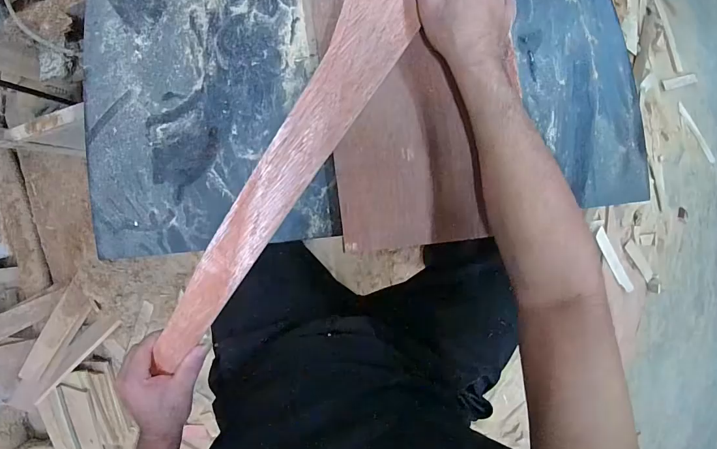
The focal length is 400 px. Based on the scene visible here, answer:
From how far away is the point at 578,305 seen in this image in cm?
28.6

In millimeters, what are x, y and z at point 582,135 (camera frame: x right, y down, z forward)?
(265, -102, 410)

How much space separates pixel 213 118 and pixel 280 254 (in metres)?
0.271

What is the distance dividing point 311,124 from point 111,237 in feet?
0.873

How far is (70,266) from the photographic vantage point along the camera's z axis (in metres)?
1.028

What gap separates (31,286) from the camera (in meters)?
0.983

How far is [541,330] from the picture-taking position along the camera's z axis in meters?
0.296

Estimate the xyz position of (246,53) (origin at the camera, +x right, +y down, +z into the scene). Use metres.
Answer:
(-0.116, -0.186, 0.394)

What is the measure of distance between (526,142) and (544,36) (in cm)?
18.2

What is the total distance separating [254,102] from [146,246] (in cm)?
20.0

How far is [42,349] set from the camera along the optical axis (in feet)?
2.980

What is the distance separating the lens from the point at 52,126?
48.2 cm

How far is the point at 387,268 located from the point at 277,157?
0.768m

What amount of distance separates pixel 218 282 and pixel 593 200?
0.426 metres

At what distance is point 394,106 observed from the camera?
0.392 metres

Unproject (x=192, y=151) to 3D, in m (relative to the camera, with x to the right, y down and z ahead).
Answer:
(-0.176, -0.080, 0.399)

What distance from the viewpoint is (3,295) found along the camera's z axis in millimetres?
913

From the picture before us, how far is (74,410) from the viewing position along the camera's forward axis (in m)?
0.955
